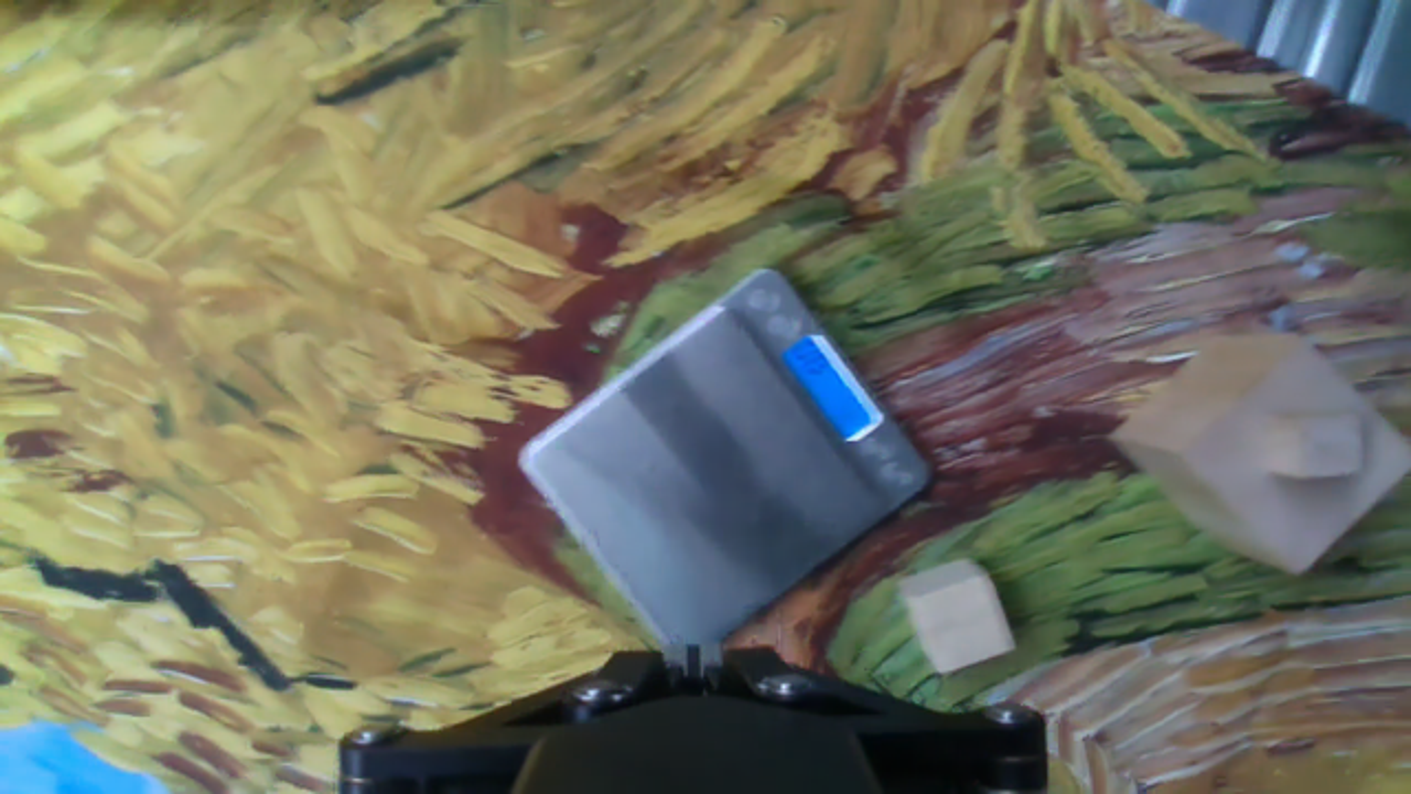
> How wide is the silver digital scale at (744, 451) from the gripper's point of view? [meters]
0.123 metres.
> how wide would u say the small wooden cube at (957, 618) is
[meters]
0.033 metres.
